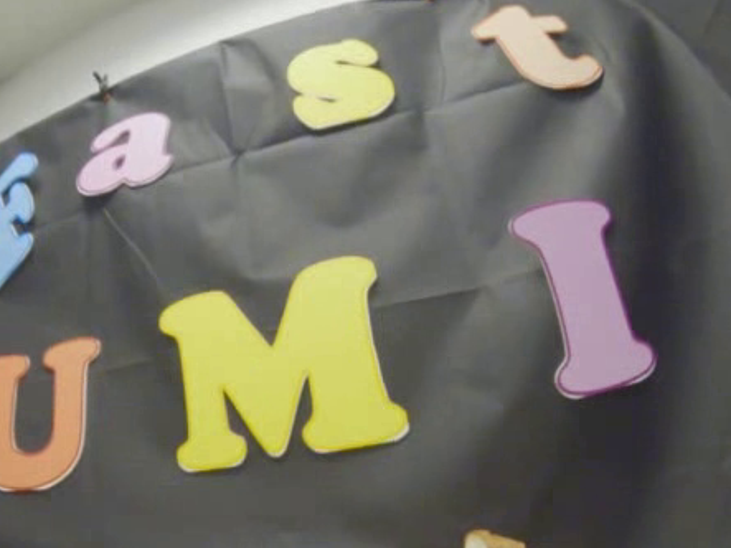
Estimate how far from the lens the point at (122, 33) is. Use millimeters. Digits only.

1801

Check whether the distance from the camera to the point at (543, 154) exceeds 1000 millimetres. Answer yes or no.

no

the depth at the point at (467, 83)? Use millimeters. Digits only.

912

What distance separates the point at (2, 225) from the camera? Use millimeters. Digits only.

1066

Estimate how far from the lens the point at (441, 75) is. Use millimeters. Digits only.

936

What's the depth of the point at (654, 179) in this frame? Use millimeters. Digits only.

763

